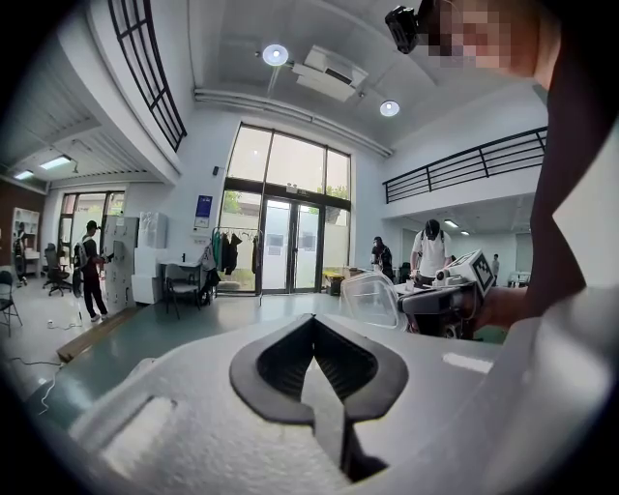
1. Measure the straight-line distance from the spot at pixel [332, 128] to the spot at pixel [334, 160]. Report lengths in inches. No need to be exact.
39 in
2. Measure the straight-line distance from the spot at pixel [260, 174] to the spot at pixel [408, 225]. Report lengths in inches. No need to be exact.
212 in
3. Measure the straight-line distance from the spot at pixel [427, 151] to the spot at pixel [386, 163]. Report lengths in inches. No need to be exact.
60 in
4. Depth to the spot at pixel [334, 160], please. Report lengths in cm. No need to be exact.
418 cm
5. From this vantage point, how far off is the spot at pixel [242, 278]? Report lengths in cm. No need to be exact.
312 cm
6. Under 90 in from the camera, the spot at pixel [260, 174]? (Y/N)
N
